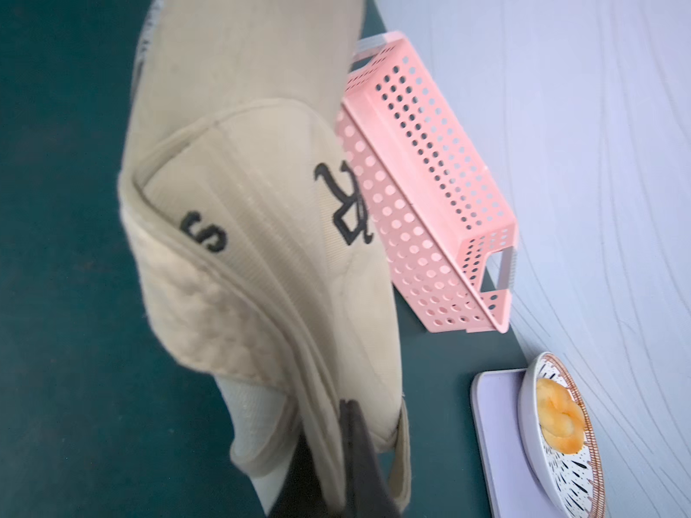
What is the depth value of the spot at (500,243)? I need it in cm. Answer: approximately 43.1 centimetres
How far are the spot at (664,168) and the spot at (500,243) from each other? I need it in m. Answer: approximately 0.212 metres
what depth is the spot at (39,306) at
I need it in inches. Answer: approximately 5.6 inches
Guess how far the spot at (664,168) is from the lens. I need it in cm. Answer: approximately 40.5 centimetres
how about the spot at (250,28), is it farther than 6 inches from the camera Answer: no
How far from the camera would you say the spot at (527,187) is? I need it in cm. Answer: approximately 50.2 centimetres
